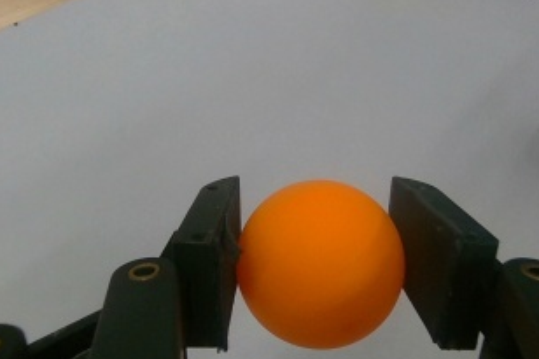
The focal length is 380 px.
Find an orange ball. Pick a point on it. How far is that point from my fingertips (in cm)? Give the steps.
Where the fingertips would meet: pixel (310, 210), depth ≈ 11.2 cm
Orange ball: pixel (321, 263), depth ≈ 8.5 cm
Forward = object depth − fingertip depth = 8.5 − 11.2 = -2.7 cm
Right of the fingertips ≈ 0.0 cm
Down from the fingertips ≈ 1.2 cm
Distance = √(forward² + right² + down²) = √((-2.7)² + 0.0² + 1.2²) = 3.0 cm
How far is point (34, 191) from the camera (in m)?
0.221
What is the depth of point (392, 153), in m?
0.266
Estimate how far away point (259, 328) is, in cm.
19.9
